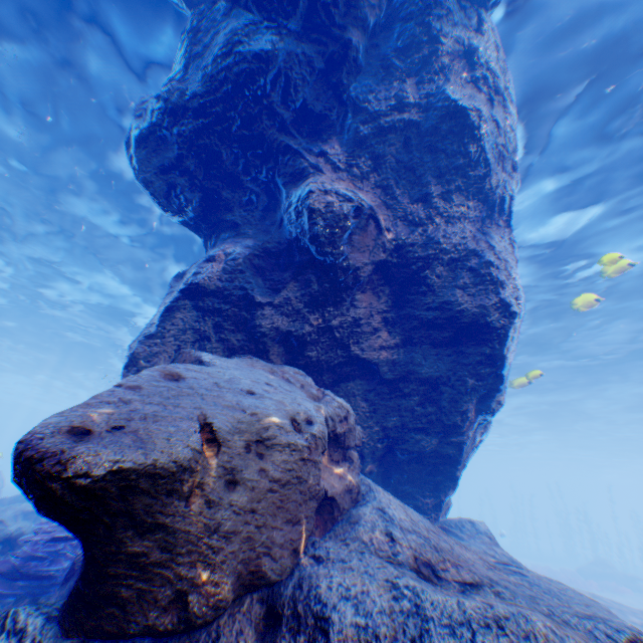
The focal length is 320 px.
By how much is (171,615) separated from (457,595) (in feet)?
6.20

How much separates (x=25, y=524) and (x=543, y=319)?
2031 cm

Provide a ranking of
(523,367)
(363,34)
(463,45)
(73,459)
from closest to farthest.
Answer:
(73,459) → (363,34) → (463,45) → (523,367)

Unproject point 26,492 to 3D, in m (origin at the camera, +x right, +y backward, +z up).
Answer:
(-1.41, -1.54, -0.82)

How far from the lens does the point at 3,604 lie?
4.92m

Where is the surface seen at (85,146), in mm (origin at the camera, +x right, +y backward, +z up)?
(-7385, -10078, 5496)

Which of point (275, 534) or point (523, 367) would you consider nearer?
point (275, 534)

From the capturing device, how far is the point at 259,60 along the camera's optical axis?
15.4 feet

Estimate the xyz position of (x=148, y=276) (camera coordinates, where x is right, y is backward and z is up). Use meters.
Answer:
(-8.81, -16.34, 2.27)

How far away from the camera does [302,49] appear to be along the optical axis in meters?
4.84

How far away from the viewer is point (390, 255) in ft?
17.4

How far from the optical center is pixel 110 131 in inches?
376

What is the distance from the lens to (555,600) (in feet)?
9.80

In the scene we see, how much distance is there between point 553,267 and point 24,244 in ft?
76.1

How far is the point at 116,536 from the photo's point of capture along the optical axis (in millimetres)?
1708

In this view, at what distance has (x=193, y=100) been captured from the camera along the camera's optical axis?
16.2ft

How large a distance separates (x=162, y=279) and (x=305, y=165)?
45.3 ft

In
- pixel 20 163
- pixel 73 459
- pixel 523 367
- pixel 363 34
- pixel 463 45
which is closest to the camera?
pixel 73 459

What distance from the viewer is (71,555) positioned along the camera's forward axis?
5.80m

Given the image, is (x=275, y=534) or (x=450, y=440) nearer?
(x=275, y=534)

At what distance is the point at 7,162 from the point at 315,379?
1355 centimetres

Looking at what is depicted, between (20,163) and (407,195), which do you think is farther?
(20,163)

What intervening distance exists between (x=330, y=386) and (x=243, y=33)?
5460 millimetres
